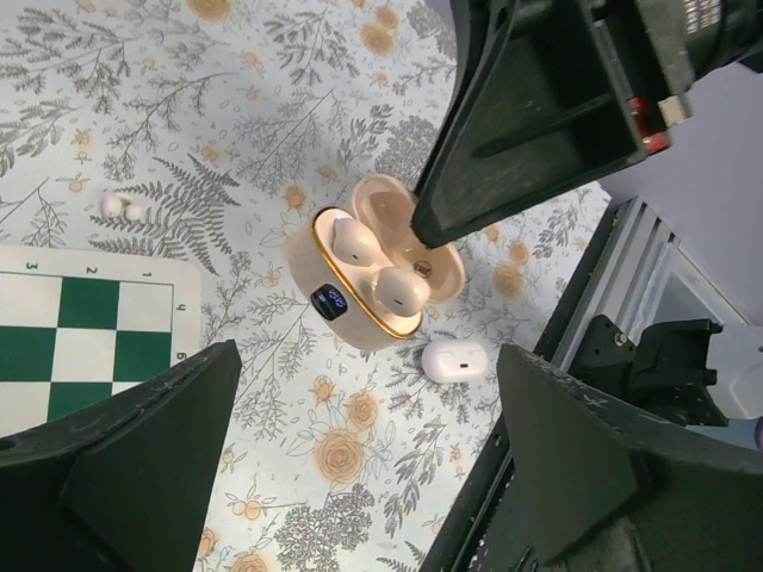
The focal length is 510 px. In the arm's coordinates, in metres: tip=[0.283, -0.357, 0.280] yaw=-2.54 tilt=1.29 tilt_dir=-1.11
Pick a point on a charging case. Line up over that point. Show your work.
Charging case: at (334, 283)
Spot straight below the gripper: (211, 440)
Offset right in the picture: about -0.004 m
Offset up in the picture: about 0.029 m
Picture right, in the arm's axes = (cos(yaw), sin(yaw)) = (cos(-2.54), sin(-2.54)) = (-0.824, -0.566)
Picture up, in the arm's axes = (-sin(yaw), cos(yaw)) = (0.566, -0.824)
Move = offset right * picture right + offset up * picture up = -0.004 * (-0.824, -0.566) + 0.029 * (0.566, -0.824) = (0.020, -0.022) m
Target = tip + move = (0.283, -0.357) + (0.020, -0.022) = (0.303, -0.379) m
Length of the move = sqrt(0.020^2 + (-0.022)^2) = 0.030 m
Lined up already (within 0.02 m)? 0.030 >= 0.02, so no
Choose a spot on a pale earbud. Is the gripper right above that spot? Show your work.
Pale earbud: at (401, 288)
Spot straight below the gripper: (211, 440)
Offset right in the picture: about 0.013 m
Offset up in the picture: about 0.024 m
Picture right, in the arm's axes = (cos(yaw), sin(yaw)) = (cos(-2.54), sin(-2.54)) = (-0.824, -0.566)
Picture up, in the arm's axes = (-sin(yaw), cos(yaw)) = (0.566, -0.824)
Move = offset right * picture right + offset up * picture up = 0.013 * (-0.824, -0.566) + 0.024 * (0.566, -0.824) = (0.003, -0.027) m
Target = tip + move = (0.283, -0.357) + (0.003, -0.027) = (0.286, -0.384) m
Length of the move = sqrt(0.003^2 + (-0.027)^2) = 0.027 m
Lined up (within 0.02 m)? 0.027 >= 0.02, so no
